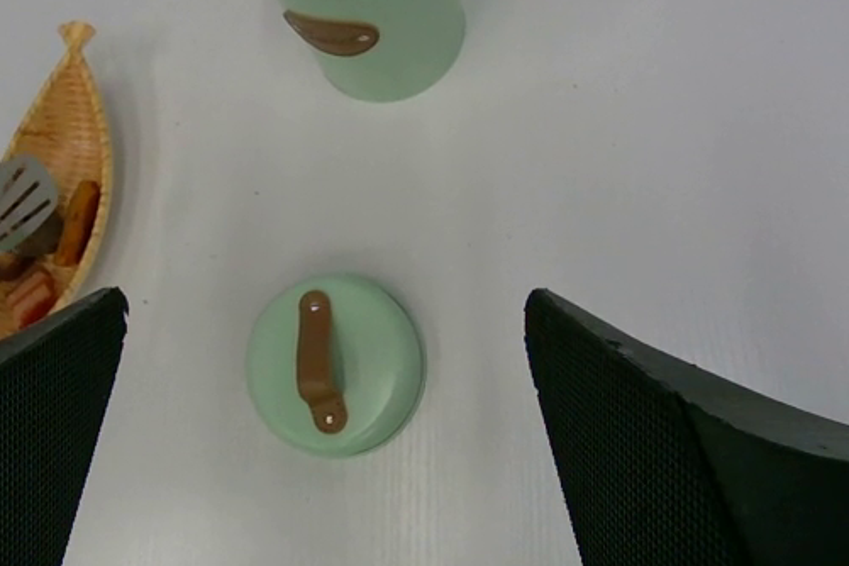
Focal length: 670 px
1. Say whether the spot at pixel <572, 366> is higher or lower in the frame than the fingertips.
lower
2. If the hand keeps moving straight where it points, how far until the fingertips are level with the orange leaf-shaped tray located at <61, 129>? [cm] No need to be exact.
29 cm
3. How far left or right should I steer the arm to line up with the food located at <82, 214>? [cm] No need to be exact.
17 cm to the left
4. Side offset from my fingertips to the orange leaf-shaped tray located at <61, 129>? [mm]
202 mm to the left
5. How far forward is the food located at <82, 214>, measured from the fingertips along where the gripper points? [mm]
209 mm
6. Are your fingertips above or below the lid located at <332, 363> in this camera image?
above
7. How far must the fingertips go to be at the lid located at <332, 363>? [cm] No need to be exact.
23 cm
